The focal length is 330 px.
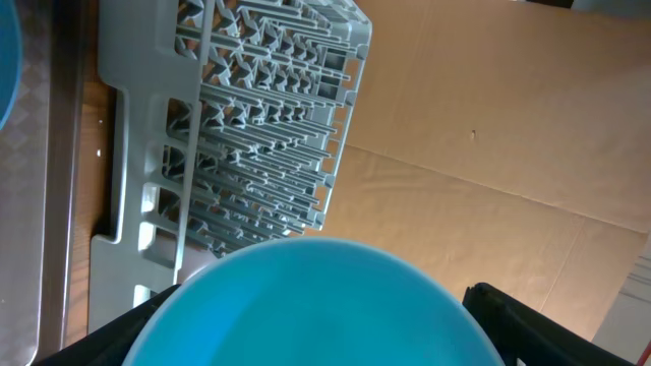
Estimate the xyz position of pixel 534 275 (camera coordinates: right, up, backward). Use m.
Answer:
(0.514, -0.226, -0.814)

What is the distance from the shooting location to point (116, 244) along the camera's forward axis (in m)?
0.318

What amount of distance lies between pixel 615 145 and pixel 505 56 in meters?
0.309

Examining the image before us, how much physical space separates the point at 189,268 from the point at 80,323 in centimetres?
13.9

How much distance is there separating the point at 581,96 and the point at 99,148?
88.6cm

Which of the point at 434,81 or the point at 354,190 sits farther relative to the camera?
the point at 354,190

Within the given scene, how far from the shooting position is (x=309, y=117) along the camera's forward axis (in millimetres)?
710

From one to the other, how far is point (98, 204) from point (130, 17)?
17.7 centimetres

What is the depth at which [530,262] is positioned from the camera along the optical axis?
813 millimetres

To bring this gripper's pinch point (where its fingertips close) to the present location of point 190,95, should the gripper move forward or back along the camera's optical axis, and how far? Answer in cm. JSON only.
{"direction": "forward", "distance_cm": 16.5}

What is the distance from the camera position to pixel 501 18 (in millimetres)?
737

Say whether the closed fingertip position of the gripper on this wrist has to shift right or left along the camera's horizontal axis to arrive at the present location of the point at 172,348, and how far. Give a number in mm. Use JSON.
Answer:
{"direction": "left", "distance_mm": 37}

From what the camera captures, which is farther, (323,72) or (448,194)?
(448,194)

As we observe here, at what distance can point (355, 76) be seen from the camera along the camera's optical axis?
722 millimetres

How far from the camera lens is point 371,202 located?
0.912 m

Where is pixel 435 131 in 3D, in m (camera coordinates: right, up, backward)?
(0.269, 0.131, -0.824)

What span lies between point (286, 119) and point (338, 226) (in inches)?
16.89

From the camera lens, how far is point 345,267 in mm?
93

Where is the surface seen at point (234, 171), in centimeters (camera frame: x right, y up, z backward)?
(-13.1, 1.8, -46.3)

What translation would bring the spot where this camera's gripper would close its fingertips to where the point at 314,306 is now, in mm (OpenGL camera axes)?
(-3, -2, -1)

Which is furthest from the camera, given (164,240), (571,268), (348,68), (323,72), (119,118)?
(571,268)

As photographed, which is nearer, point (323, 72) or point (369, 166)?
point (323, 72)

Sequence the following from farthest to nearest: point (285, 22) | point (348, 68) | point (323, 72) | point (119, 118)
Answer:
point (348, 68) → point (323, 72) → point (285, 22) → point (119, 118)

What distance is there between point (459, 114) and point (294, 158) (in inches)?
17.49

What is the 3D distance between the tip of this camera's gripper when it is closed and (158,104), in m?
0.252

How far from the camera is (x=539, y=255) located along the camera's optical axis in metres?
0.803

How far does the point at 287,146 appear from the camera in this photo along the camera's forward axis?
643mm
